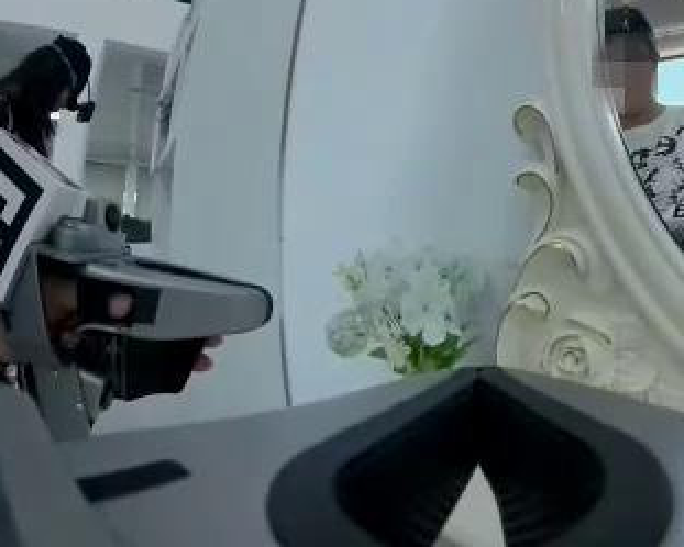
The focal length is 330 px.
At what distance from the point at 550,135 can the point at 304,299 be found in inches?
24.77

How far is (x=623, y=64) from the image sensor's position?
0.558ft

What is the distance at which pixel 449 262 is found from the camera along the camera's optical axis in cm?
28.8

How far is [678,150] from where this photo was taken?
15.3 cm

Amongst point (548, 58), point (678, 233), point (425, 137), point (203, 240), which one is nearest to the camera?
point (678, 233)

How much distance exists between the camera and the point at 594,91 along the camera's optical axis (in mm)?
179

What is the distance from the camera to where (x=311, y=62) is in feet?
2.313

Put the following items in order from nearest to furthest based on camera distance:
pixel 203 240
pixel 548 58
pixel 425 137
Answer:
pixel 548 58
pixel 425 137
pixel 203 240

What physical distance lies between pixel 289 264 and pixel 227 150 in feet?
0.983

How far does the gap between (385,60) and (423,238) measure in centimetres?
30.2

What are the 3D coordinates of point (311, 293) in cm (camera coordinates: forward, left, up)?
(74.1, 6.4, -4.1)

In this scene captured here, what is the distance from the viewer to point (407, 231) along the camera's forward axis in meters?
0.459

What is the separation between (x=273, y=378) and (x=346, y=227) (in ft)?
1.646

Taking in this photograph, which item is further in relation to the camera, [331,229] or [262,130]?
[262,130]

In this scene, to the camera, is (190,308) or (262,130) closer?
(190,308)

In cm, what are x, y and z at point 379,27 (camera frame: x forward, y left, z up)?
(48.3, -3.4, 41.7)

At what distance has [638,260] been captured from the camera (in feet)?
0.567

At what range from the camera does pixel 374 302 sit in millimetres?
287

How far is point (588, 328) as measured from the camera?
21.7 centimetres

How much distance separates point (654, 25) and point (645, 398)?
329 mm

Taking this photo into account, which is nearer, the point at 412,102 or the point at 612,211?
the point at 612,211

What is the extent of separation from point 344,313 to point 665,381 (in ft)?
0.896

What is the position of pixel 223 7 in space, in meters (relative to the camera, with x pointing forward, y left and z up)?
(0.695, 0.345, 0.610)
